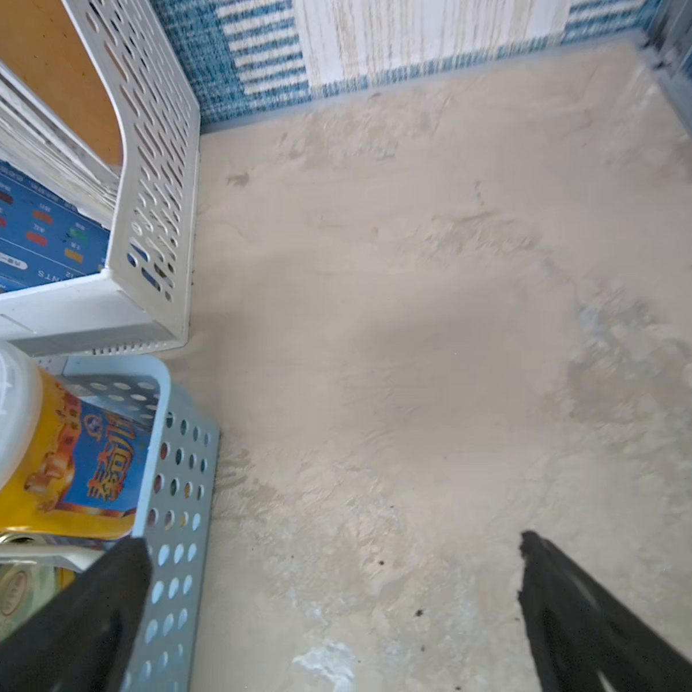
Should the TCP slide left or right to align with the basket located at (119, 311)? Use a full sentence.
=> In the photo, the basket located at (119, 311) is found to the left of the gripper.
What's the along-axis gap between the gripper tips and the basket located at (119, 311)? Use a full sentence.
=> Looking down the gripper's axis, the fingertips are behind the basket located at (119, 311) by 17 cm.
